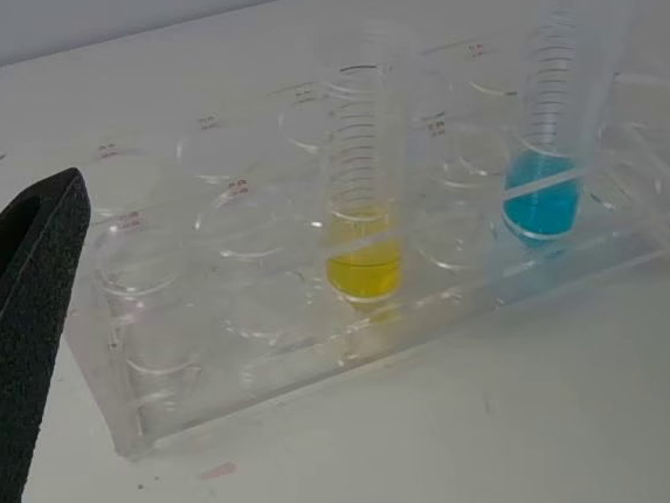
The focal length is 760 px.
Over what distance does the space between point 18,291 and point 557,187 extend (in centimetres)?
23.5

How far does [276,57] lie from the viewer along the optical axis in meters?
0.427

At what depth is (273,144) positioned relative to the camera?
380mm

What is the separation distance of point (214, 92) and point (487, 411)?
0.226 metres

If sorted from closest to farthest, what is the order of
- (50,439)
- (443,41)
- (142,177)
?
(50,439)
(142,177)
(443,41)

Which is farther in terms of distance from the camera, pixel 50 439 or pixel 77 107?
pixel 77 107

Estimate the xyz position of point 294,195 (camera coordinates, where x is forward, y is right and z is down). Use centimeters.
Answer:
(35.5, -1.9, -2.6)

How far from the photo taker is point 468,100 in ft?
1.314

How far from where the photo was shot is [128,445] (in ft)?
0.885

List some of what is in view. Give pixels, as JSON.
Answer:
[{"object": "blue-liquid tube", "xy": [554, 153]}, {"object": "clear tube rack", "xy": [192, 351]}]

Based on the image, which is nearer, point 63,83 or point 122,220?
point 122,220

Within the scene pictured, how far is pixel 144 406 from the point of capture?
11.03 inches

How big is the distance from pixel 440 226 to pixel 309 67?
5.42 inches

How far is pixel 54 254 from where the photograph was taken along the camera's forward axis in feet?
0.342

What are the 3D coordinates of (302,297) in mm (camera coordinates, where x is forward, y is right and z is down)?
(314, -14, 19)

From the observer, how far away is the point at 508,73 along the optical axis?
0.416 metres

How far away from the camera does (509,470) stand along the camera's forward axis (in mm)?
268

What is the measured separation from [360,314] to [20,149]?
0.197 m
